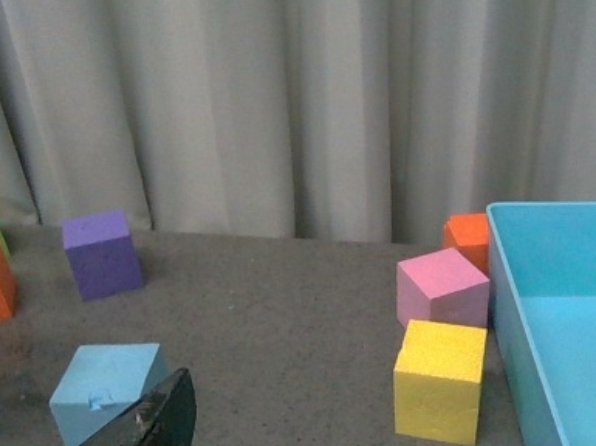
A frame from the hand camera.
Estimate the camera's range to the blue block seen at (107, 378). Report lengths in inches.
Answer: approx. 16.4 in
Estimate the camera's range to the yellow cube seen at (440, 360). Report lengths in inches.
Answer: approx. 16.8 in
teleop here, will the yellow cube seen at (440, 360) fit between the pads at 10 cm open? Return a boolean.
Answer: true
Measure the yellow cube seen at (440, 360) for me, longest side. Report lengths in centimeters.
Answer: approx. 8.3 cm
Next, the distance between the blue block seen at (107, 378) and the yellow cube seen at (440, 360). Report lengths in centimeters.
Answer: approx. 22.7 cm
